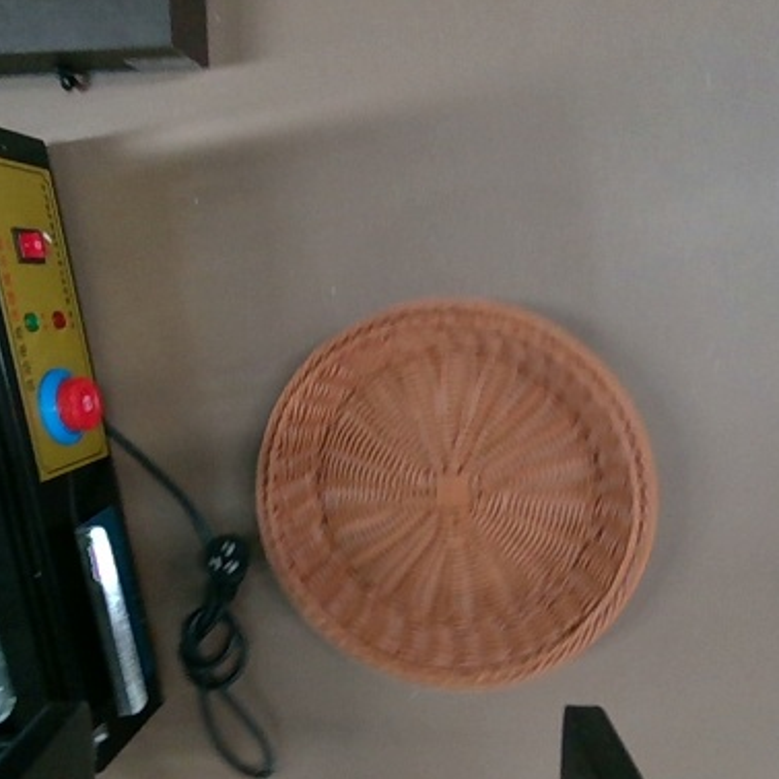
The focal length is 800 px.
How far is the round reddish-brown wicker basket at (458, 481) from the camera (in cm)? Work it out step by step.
Real span ~ 29.0 cm
Opposite edges: (258, 494), (656, 494)
Span in pixels = 656 - 258 = 398 px
Distance = focal length * real span / span in pixels = 800 * 29.0 / 398 = 58.3 cm
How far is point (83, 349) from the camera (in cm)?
63.8
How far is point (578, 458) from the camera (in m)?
0.60
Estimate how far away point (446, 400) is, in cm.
60.6
